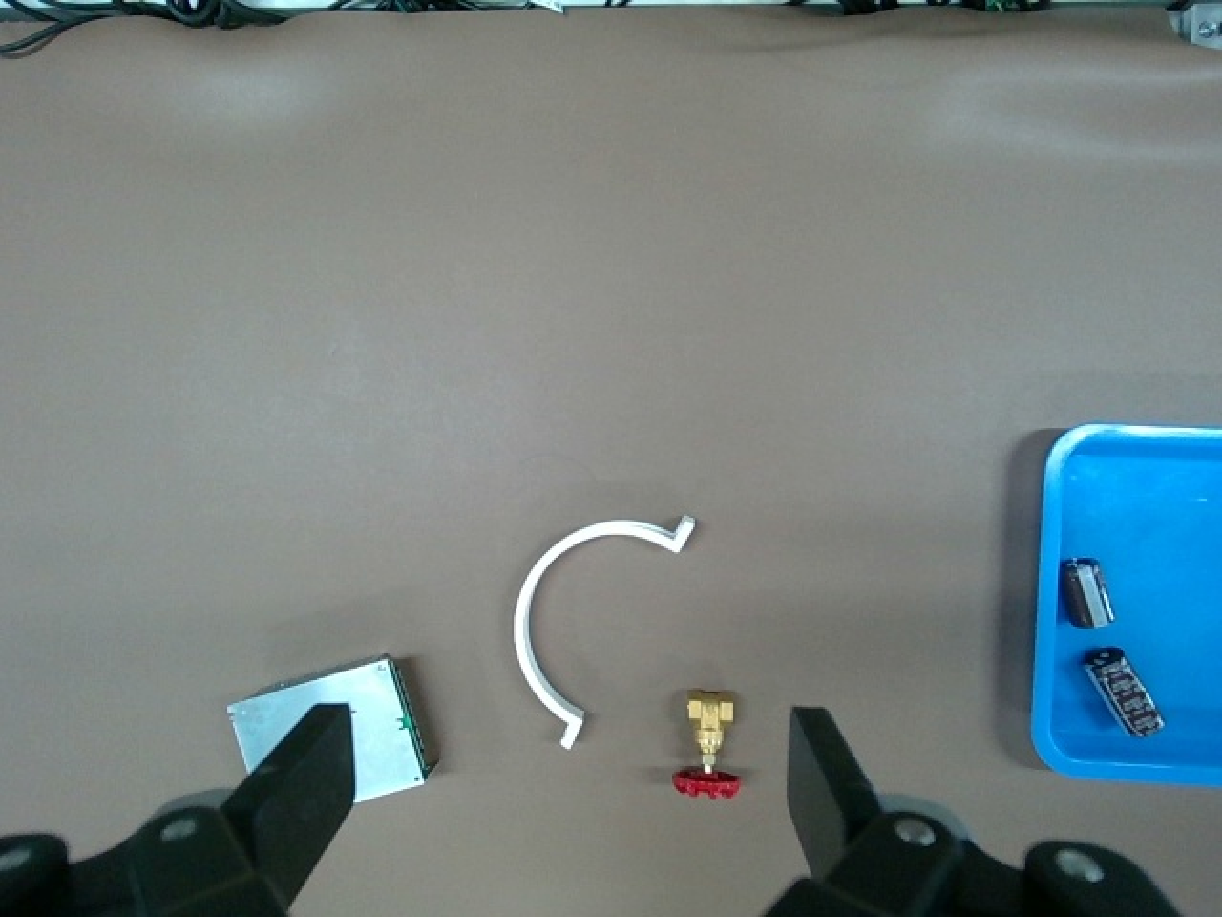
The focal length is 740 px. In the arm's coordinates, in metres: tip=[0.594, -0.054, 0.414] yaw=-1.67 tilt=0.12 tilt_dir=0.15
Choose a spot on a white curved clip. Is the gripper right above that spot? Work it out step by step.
White curved clip: at (569, 715)
Going straight down, the gripper lands at: (621, 560)
Error right in the picture: about -0.041 m
Error up in the picture: about -0.116 m
Picture right, in the arm's axes = (cos(yaw), sin(yaw)) = (cos(-1.67), sin(-1.67)) = (-0.099, -0.995)
Picture up, in the arm's axes = (-sin(yaw), cos(yaw)) = (0.995, -0.099)
Move = error right * picture right + error up * picture up = -0.041 * (-0.099, -0.995) + (-0.116) * (0.995, -0.099) = (-0.111, 0.052) m
Target = tip + move = (0.594, -0.054) + (-0.111, 0.052) = (0.483, -0.002) m
Length of the move = sqrt((-0.111)^2 + 0.052^2) = 0.123 m
Lined up (within 0.02 m)? 0.123 >= 0.02, so no
